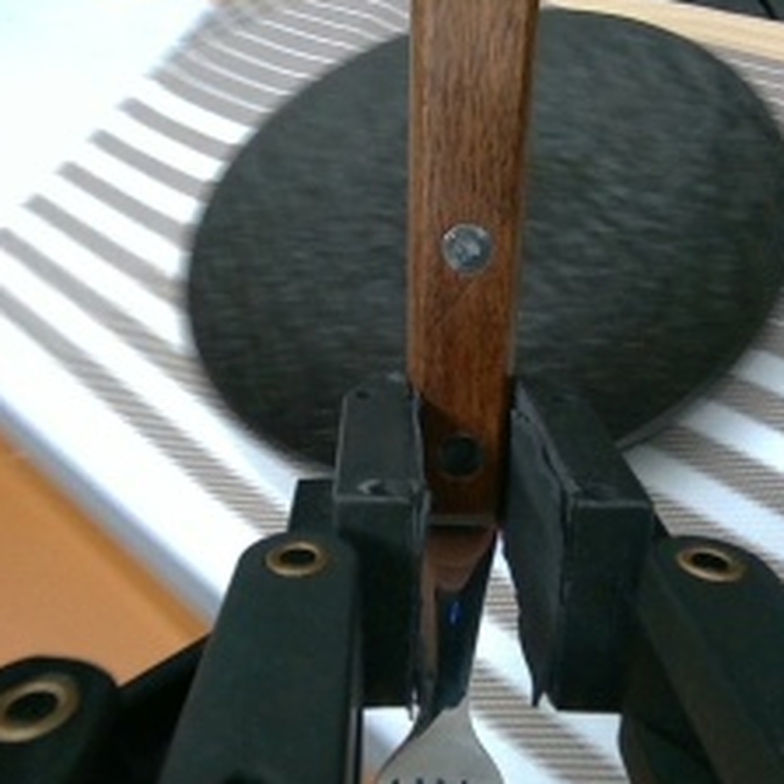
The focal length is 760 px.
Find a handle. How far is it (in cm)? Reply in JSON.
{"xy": [477, 173], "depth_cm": 8.4}
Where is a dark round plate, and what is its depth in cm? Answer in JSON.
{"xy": [642, 225], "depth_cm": 25.4}
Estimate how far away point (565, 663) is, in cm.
7.6
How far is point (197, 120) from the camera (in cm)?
36.4
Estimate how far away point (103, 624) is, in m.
0.238
